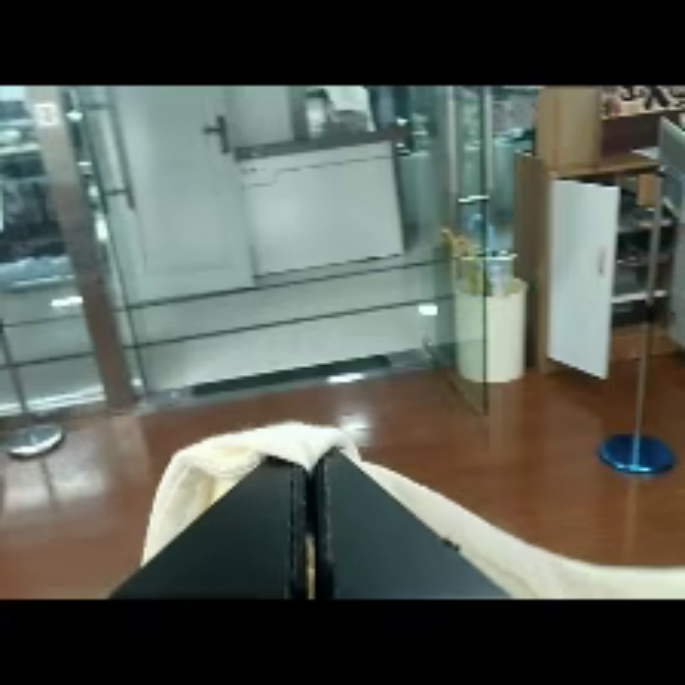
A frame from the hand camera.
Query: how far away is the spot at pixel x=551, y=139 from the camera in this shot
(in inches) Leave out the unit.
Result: 104.1
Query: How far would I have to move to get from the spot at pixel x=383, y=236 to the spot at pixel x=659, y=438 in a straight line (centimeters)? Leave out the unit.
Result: 122.9
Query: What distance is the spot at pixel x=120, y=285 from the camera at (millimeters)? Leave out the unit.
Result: 2795
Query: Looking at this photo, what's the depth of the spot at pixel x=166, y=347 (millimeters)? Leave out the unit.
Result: 2910
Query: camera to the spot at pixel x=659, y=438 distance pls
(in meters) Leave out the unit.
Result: 2.369
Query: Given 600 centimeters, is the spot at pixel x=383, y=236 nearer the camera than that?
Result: yes
